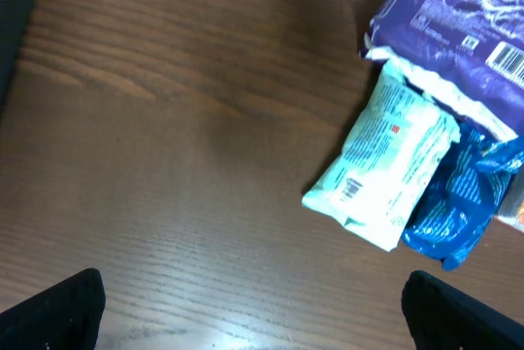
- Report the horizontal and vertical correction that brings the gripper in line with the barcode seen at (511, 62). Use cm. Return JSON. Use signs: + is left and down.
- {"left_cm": -18.3, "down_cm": -4.7}
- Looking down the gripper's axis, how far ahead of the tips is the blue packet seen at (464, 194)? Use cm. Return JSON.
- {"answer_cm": 13.8}
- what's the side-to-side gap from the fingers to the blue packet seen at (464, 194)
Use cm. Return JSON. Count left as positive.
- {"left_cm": -16.2}
